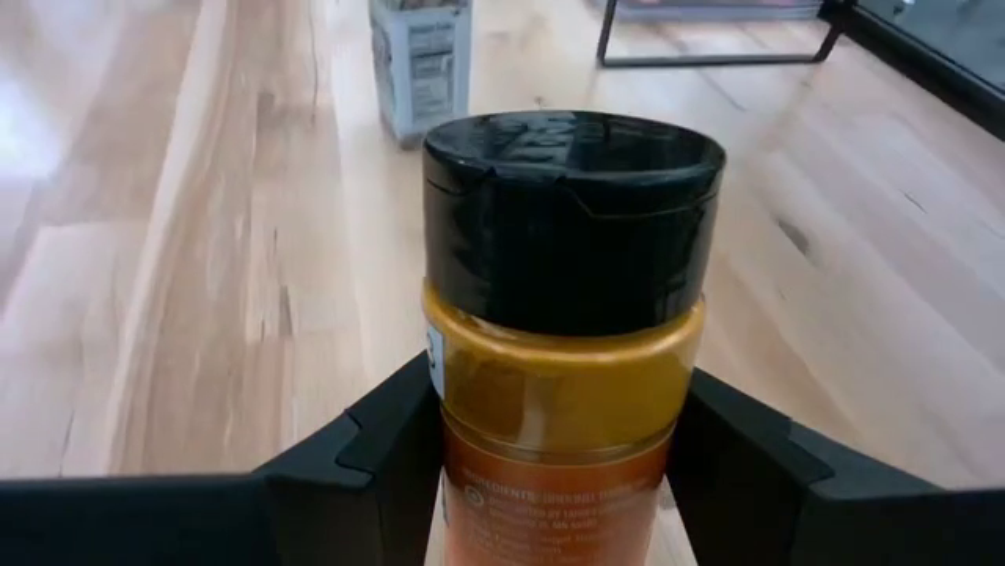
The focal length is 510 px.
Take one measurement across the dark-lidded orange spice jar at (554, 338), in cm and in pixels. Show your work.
Physical size ≈ 3.9 cm
Endpoints: (429, 338), (698, 338)
Size in the image = 698 − 429 = 269 px
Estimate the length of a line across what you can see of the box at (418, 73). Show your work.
Physical size ≈ 4.9 cm
Endpoints: (376, 73), (468, 73)
Size in the image = 468 − 376 = 92 px
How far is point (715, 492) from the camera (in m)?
0.08
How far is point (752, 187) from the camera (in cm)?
29.5
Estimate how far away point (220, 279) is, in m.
0.22
